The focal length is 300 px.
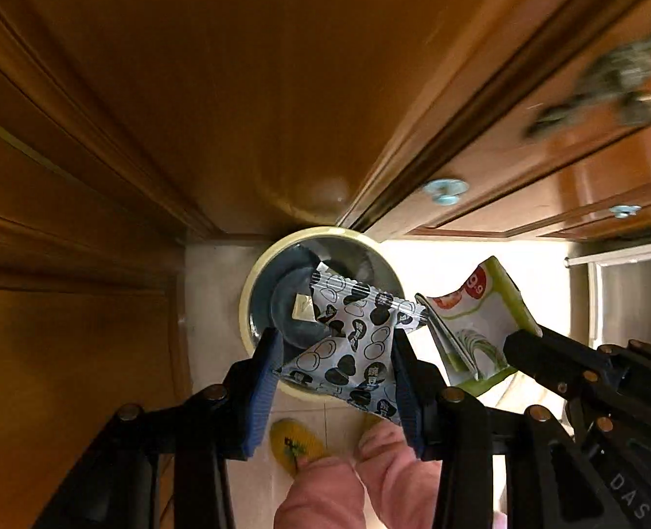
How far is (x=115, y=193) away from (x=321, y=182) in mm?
217

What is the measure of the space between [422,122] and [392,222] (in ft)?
0.80

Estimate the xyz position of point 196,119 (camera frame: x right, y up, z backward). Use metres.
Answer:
(-0.077, 0.086, -0.152)

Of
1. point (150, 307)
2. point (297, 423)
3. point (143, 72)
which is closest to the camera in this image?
point (143, 72)

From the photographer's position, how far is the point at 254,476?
0.56 meters

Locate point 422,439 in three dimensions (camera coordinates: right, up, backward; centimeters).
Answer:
(2.5, -4.5, -6.5)

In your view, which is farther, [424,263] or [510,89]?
[424,263]

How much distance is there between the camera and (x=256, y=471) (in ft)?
1.85

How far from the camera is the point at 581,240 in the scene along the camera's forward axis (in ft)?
2.31

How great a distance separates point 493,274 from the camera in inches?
5.95

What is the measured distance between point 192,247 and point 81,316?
1.222 feet

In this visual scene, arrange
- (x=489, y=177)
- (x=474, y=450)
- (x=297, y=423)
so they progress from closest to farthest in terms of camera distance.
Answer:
1. (x=474, y=450)
2. (x=489, y=177)
3. (x=297, y=423)

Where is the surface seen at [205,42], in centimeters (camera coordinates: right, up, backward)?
(-5.0, 9.1, -9.1)

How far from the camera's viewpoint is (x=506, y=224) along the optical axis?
18.43 inches

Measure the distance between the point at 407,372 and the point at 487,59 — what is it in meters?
0.13

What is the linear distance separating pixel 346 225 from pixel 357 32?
33.3 cm

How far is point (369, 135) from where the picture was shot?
17.7 centimetres

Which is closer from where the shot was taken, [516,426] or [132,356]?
[516,426]

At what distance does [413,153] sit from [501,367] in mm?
155

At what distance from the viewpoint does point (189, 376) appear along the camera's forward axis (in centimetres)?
53.9

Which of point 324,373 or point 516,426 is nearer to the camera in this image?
point 516,426

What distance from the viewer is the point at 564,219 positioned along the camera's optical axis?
1.355ft

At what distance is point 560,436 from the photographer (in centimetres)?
5.0
